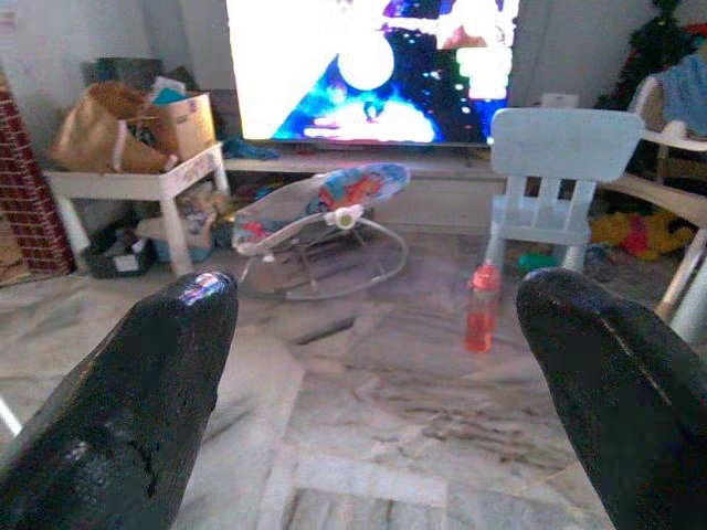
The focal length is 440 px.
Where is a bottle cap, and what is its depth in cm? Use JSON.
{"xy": [487, 276], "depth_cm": 118.4}
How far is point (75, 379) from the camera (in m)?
0.064
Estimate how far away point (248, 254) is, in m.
1.471
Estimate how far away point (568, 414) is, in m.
0.084
